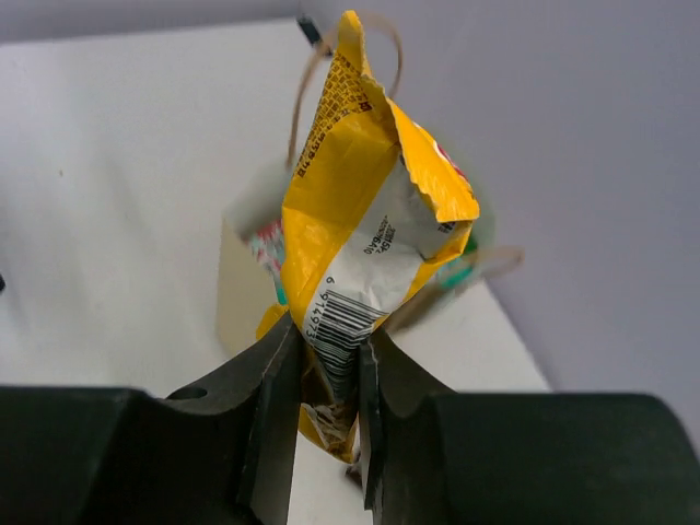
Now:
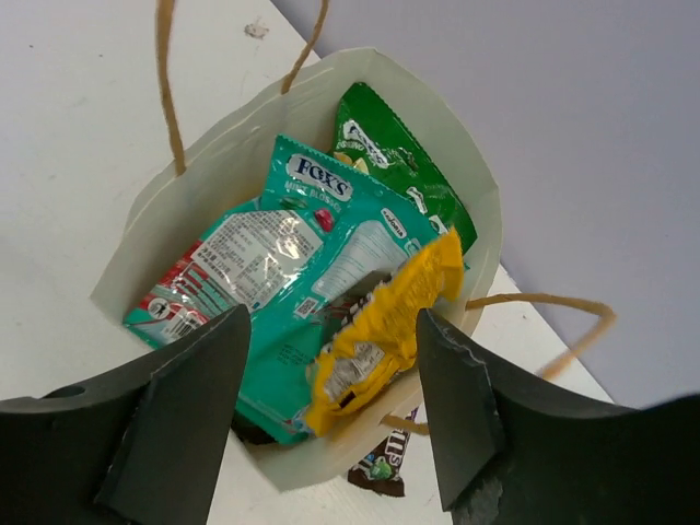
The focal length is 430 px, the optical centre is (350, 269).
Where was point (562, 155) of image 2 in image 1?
[576, 237]
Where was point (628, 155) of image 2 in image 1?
[627, 240]
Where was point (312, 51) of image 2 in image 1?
hidden
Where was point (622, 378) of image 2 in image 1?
hidden
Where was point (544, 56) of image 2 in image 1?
[564, 157]
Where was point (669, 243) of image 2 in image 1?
[663, 321]
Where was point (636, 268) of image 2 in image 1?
[636, 344]
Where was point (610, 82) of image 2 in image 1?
[612, 180]
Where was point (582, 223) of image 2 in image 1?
[591, 299]
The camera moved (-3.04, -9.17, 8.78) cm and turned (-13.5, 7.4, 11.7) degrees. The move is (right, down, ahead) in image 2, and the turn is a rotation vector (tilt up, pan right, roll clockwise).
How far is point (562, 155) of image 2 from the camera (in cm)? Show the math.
In image 1: (576, 237)
Lens distortion: small
Corrected for the turn = (576, 237) rotated by (13.5, -7.4, -11.7) degrees = (499, 96)
Disparity in x = 499 - 562 = -63 px
Pixels from centre = 499 - 350 = 149 px
Depth = (focal length × move right - pixels from centre × move ahead) / disparity = (430 × (-3.04) - 149 × 8.78) / (-63) = (-1307.2 - 1308.22) / (-63) = -2615.42 / (-63) = 41.5 cm
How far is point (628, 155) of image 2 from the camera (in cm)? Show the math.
In image 1: (627, 240)
Lens distortion: small
Corrected for the turn = (627, 240) rotated by (13.5, -7.4, -11.7) degrees = (546, 90)
Disparity in x = 546 - 628 = -82 px
Pixels from centre = 546 - 350 = 196 px
Depth = (focal length × move right - pixels from centre × move ahead) / disparity = (430 × (-3.04) - 196 × 8.78) / (-82) = (-1307.2 - 1720.88) / (-82) = -3028.08 / (-82) = 36.9 cm
